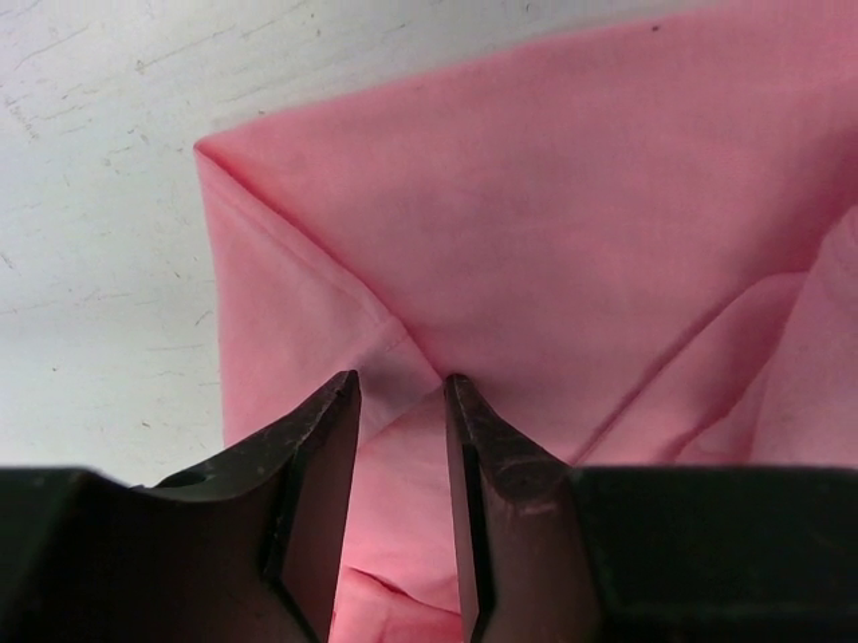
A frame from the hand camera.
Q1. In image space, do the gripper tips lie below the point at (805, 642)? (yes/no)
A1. No

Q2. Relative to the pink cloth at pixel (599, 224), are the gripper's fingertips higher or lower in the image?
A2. Lower

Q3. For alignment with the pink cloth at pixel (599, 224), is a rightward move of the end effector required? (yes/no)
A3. Yes

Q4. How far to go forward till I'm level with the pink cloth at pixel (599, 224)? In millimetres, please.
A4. Approximately 7 mm

